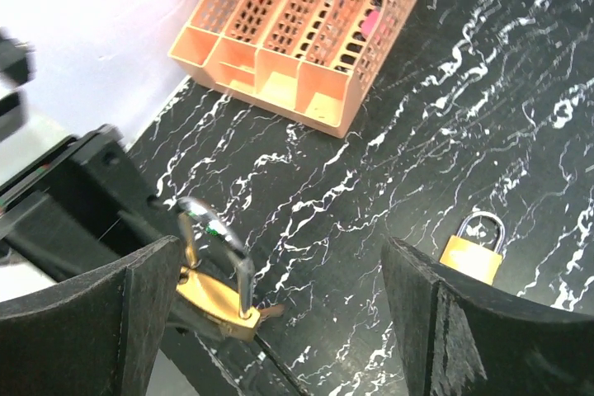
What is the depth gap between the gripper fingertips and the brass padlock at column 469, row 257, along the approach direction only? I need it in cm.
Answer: 15.7 centimetres more.
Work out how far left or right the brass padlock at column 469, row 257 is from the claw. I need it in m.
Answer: 0.233 metres to the right, roughly.
